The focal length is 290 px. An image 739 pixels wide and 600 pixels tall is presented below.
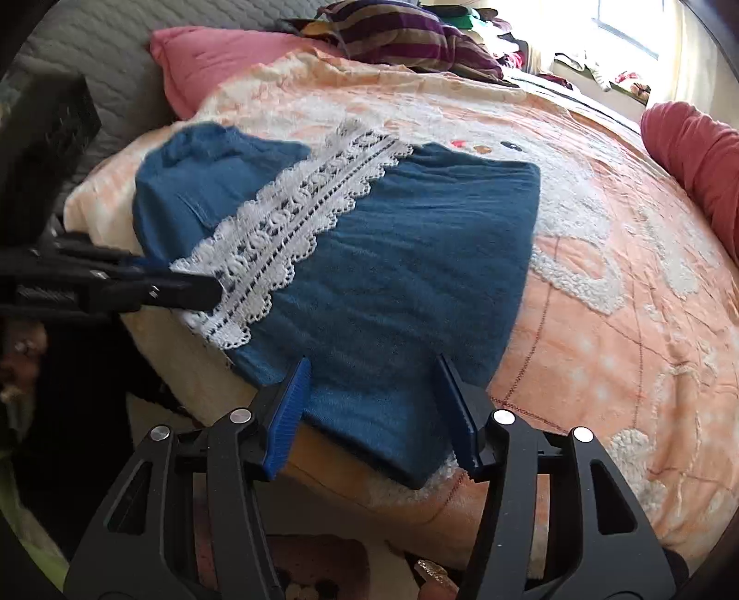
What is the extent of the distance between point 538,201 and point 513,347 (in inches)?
4.34

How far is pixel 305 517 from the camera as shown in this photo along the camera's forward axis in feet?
0.96

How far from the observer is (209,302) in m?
0.12

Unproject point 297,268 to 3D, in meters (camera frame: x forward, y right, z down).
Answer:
(0.139, -0.036, -0.013)

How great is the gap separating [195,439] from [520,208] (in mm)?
195

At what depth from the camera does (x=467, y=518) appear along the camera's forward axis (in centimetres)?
8.9

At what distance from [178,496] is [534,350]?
0.491 ft

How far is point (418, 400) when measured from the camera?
10.4cm

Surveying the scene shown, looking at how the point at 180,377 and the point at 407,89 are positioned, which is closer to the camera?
the point at 180,377

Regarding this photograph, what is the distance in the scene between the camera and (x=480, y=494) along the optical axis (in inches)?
3.60

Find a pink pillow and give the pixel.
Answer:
(208, 60)

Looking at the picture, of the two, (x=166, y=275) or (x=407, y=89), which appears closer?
(x=166, y=275)

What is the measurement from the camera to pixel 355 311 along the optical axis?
126mm

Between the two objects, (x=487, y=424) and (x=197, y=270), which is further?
(x=197, y=270)

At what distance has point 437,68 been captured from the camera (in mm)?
611

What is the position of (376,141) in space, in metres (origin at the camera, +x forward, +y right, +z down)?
(0.201, 0.006, -0.121)

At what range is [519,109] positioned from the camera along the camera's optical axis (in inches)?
17.40

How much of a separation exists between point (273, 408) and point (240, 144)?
0.26 metres
